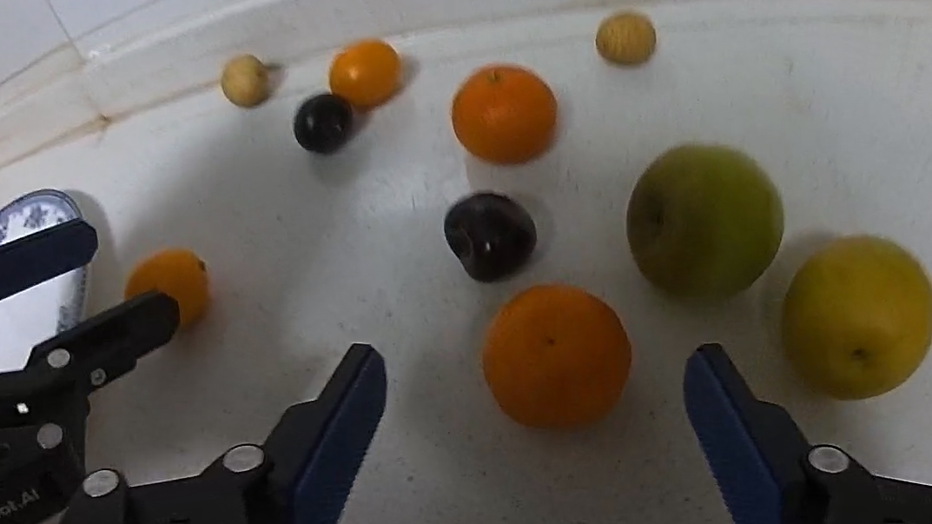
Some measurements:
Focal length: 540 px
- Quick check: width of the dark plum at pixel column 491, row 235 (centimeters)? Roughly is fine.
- 3 cm.
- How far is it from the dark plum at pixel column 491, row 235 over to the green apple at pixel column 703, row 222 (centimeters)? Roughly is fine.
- 6 cm.
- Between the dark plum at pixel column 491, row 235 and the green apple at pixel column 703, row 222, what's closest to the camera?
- The green apple.
